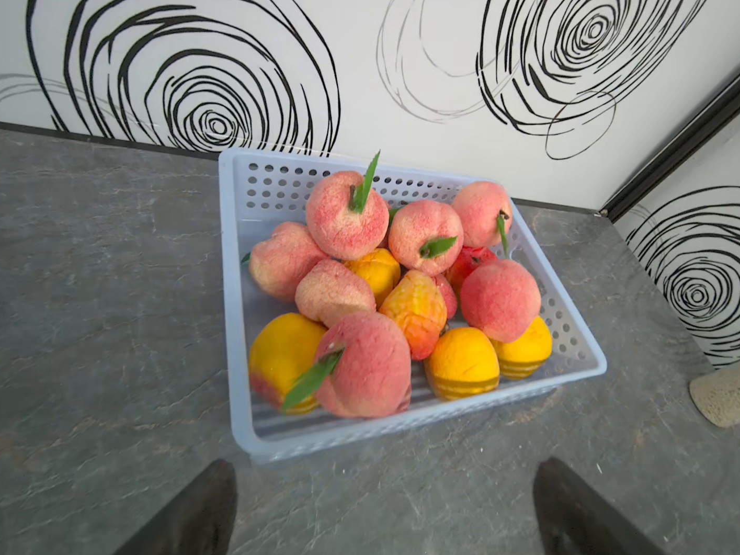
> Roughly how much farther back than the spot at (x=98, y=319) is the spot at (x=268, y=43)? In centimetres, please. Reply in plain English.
The front-to-back separation from the spot at (x=98, y=319) back to the spot at (x=268, y=43) is 9.9 centimetres.
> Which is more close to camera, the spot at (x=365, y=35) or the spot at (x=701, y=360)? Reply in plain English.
Of the spot at (x=365, y=35) and the spot at (x=701, y=360), the camera is closer to the spot at (x=365, y=35).
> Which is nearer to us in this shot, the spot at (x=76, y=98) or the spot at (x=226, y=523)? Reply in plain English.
Comparing the spot at (x=76, y=98) with the spot at (x=226, y=523), the nearer to the camera is the spot at (x=226, y=523).
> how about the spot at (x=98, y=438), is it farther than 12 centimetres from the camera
yes
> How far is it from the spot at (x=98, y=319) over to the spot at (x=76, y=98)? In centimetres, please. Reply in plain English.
Taking depth into account, the spot at (x=98, y=319) and the spot at (x=76, y=98) are 25.4 centimetres apart.
